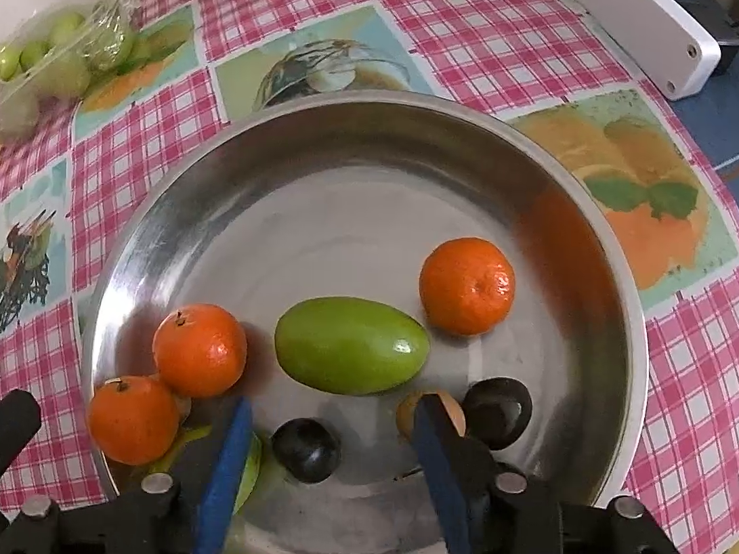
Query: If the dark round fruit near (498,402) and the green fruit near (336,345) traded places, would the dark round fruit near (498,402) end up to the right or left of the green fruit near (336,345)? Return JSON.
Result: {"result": "left"}
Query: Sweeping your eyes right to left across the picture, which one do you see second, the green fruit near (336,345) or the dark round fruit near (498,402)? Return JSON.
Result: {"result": "the green fruit"}
